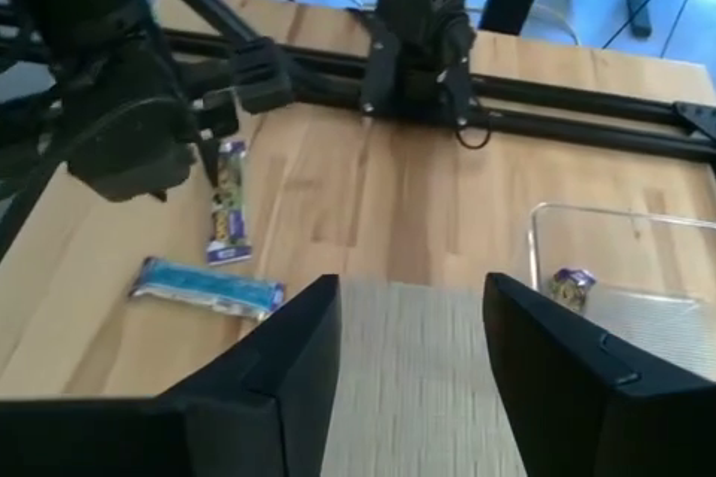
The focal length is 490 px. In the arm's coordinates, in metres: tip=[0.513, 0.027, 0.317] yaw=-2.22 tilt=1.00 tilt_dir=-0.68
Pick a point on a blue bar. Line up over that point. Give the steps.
Blue bar: at (205, 286)
Going straight down, the gripper lands: below the picture
Offset right in the picture ≈ -0.136 m
Offset up in the picture ≈ 0.148 m
Picture right, in the arm's axes = (cos(yaw), sin(yaw)) = (cos(-2.22), sin(-2.22)) = (-0.605, -0.797)
Picture up, in the arm's axes = (-sin(yaw), cos(yaw)) = (0.797, -0.605)
Move = offset right * picture right + offset up * picture up = -0.136 * (-0.605, -0.797) + 0.148 * (0.797, -0.605) = (0.200, 0.019) m
Target = tip + move = (0.513, 0.027) + (0.200, 0.019) = (0.713, 0.046) m
Distance to move = sqrt(0.200^2 + 0.019^2) = 0.201 m
Lined up already (within 0.02 m)? 0.201 >= 0.02, so no
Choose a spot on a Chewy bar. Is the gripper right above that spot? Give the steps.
Chewy bar: at (228, 201)
Going straight down, the gripper lands: below the picture
Offset right in the picture ≈ -0.130 m
Offset up in the picture ≈ 0.238 m
Picture right, in the arm's axes = (cos(yaw), sin(yaw)) = (cos(-2.22), sin(-2.22)) = (-0.605, -0.797)
Picture up, in the arm's axes = (-sin(yaw), cos(yaw)) = (0.797, -0.605)
Move = offset right * picture right + offset up * picture up = -0.130 * (-0.605, -0.797) + 0.238 * (0.797, -0.605) = (0.268, -0.040) m
Target = tip + move = (0.513, 0.027) + (0.268, -0.040) = (0.781, -0.013) m
Distance to move = sqrt(0.268^2 + (-0.040)^2) = 0.271 m
Lined up (within 0.02 m)? 0.271 >= 0.02, so no
